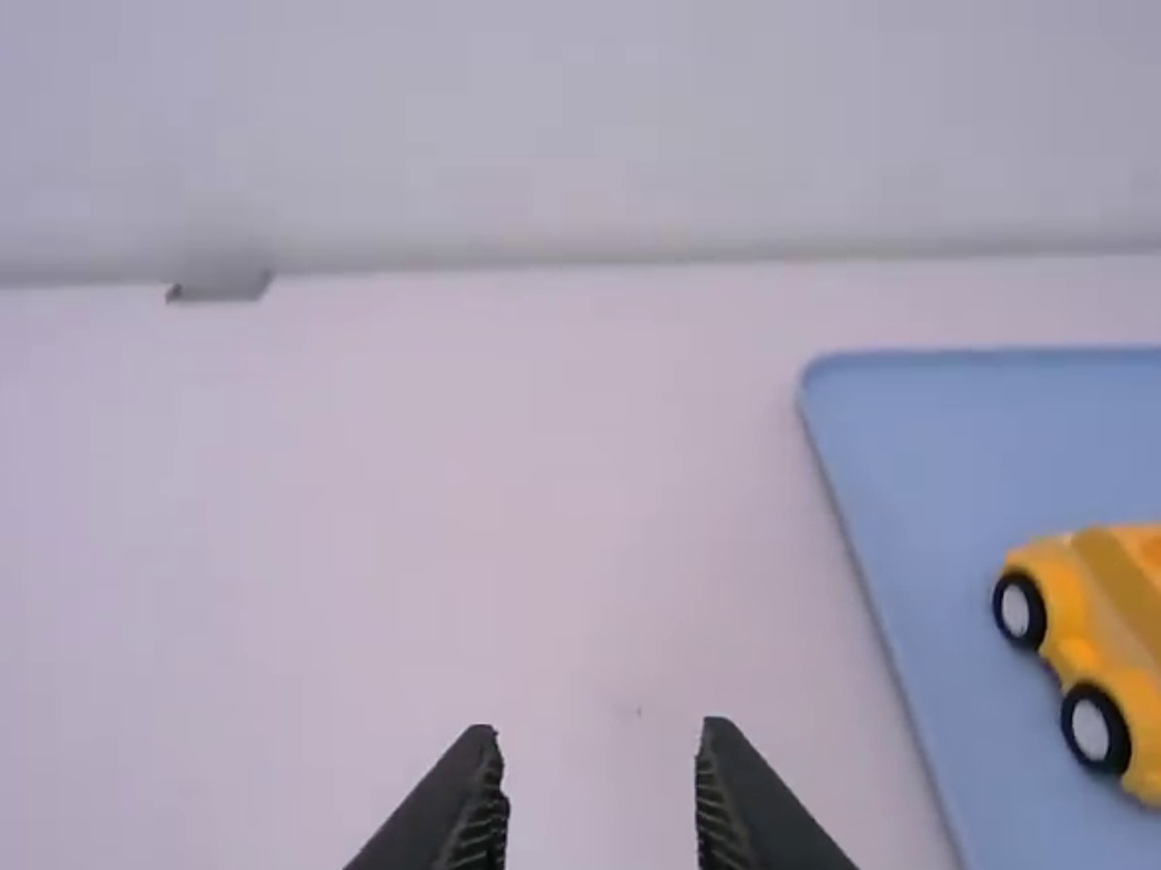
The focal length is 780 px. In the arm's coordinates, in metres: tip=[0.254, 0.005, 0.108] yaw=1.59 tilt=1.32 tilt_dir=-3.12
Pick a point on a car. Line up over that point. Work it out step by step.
Car: at (1144, 650)
Spot straight below the gripper: below the picture
Error right in the picture ≈ 0.166 m
Error up in the picture ≈ 0.098 m
Picture right, in the arm's axes = (cos(yaw), sin(yaw)) = (cos(1.59), sin(1.59)) = (-0.019, 1.000)
Picture up, in the arm's axes = (-sin(yaw), cos(yaw)) = (-1.000, -0.019)
Move = error right * picture right + error up * picture up = 0.166 * (-0.019, 1.000) + 0.098 * (-1.000, -0.019) = (-0.101, 0.164) m
Goal = tip + move = (0.254, 0.005) + (-0.101, 0.164) = (0.153, 0.169) m
Distance to move = sqrt((-0.101)^2 + 0.164^2) = 0.193 m
Lined up before the move (within 0.02 m)? 0.193 >= 0.02, so no
